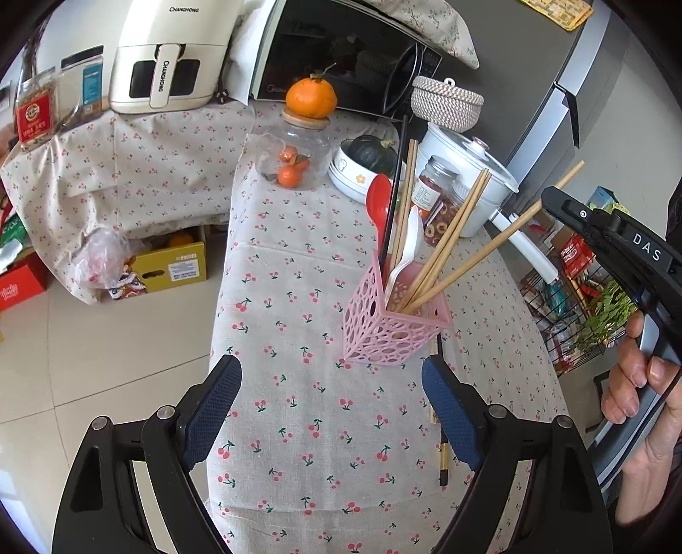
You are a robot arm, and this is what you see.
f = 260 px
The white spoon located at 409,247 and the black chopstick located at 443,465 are 24 centimeters apart.
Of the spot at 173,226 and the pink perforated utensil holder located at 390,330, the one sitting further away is the spot at 173,226.
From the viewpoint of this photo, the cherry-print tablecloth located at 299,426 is 22 centimeters away.
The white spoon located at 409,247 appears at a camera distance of 22 centimeters.
